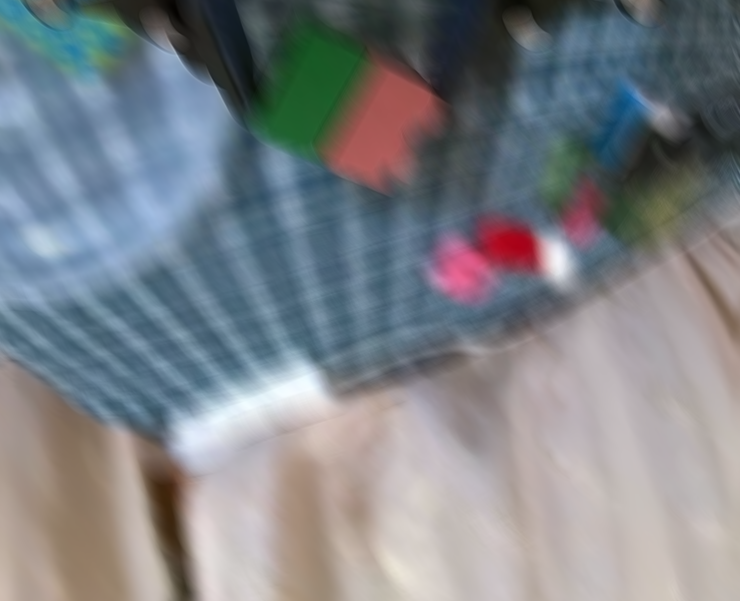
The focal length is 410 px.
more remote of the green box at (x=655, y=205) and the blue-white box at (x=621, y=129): The blue-white box.
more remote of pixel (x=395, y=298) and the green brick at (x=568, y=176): Pixel (x=395, y=298).
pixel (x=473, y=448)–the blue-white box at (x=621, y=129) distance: 32 centimeters.
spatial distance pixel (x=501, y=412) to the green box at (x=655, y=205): 32 centimeters.
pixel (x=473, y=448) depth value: 40 centimeters.
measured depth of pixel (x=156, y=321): 28 centimeters.
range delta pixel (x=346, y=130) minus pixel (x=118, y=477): -34 centimeters.
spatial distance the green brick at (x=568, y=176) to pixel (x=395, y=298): 18 centimeters.
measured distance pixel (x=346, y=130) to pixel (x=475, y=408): 41 centimeters.
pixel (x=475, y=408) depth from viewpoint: 45 centimeters.
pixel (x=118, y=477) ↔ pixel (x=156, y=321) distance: 32 centimeters.
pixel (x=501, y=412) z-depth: 45 centimeters.
